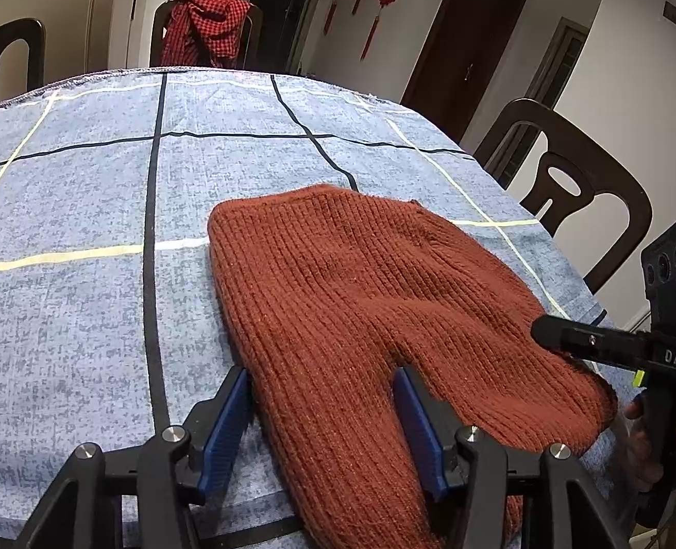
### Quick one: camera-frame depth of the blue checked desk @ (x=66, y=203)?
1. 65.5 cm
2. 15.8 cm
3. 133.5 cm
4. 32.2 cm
2.

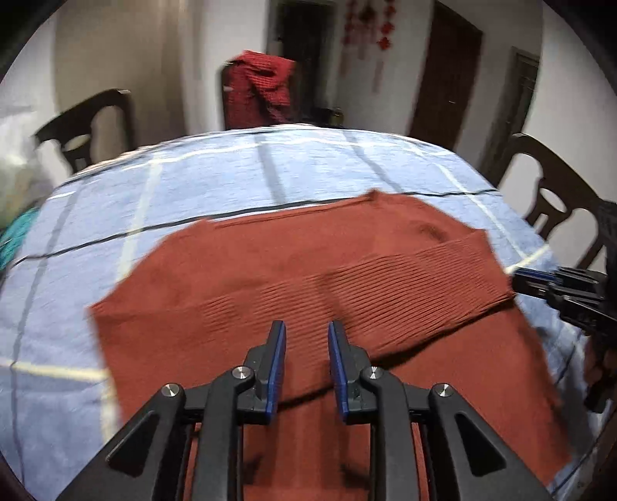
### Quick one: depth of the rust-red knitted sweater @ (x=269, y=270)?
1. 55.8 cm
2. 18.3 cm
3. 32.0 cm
2.

